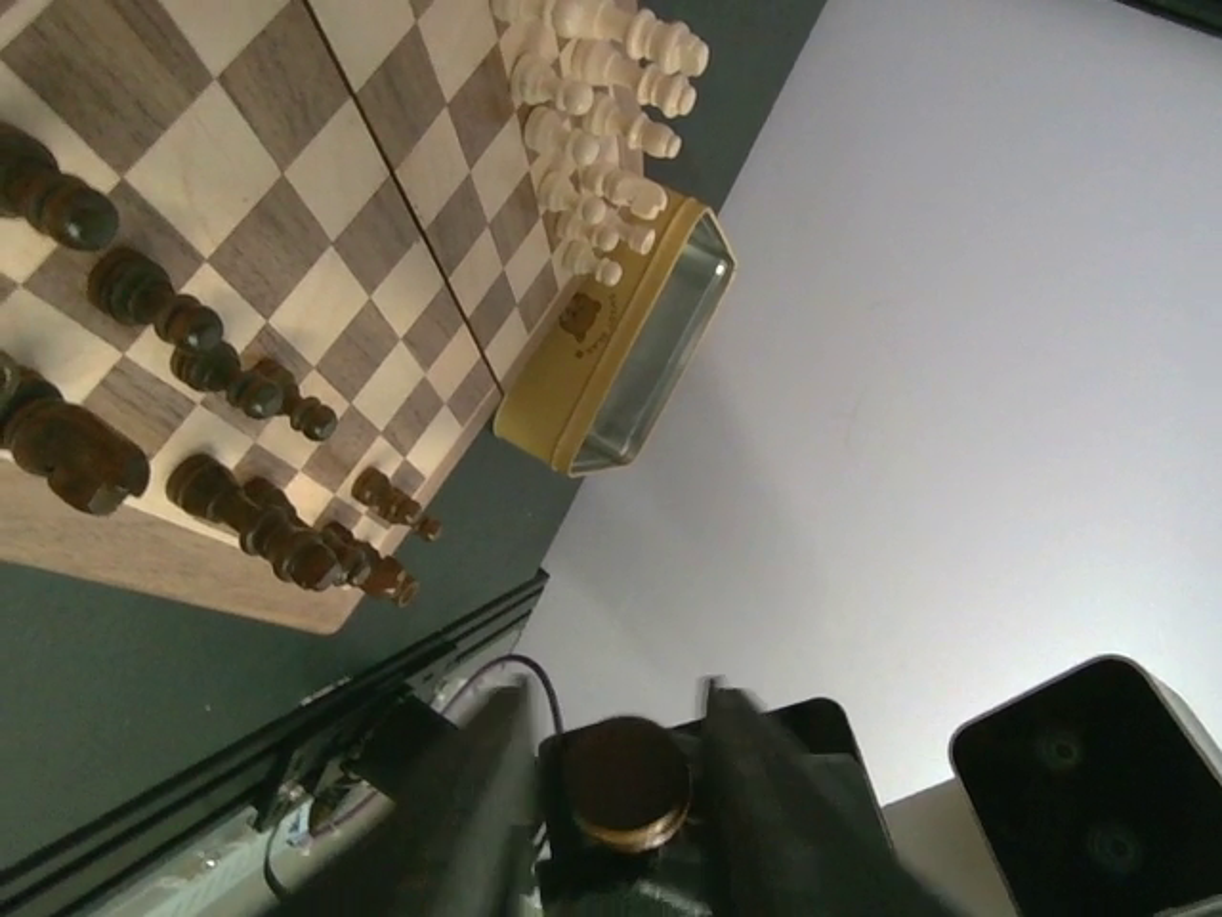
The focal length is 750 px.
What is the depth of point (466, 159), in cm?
25.8
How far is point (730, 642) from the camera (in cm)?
77.2
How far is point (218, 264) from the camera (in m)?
0.188
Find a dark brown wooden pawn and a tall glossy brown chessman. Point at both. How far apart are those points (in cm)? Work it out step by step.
Dark brown wooden pawn: pixel (128, 285), depth ≈ 16.2 cm
Tall glossy brown chessman: pixel (58, 440), depth ≈ 14.6 cm
Difference across the image ≈ 3.4 cm
Depth difference = 16.2 − 14.6 = 1.6 cm
Straight-line distance = √(difference across the image² + depth difference²) = √(3.4² + 1.6²) = 3.8 cm
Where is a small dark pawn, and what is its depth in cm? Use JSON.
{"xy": [312, 419], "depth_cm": 21.5}
